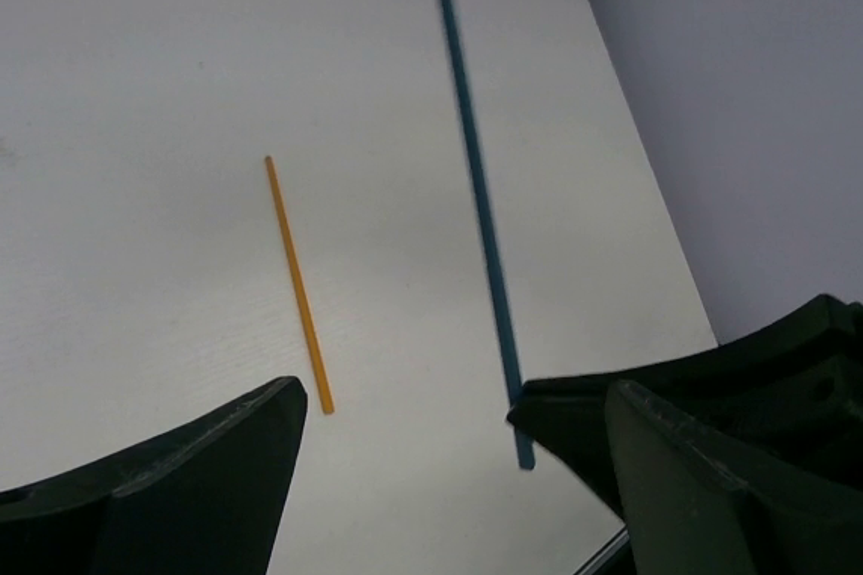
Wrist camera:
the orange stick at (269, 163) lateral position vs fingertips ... 144mm to the left.
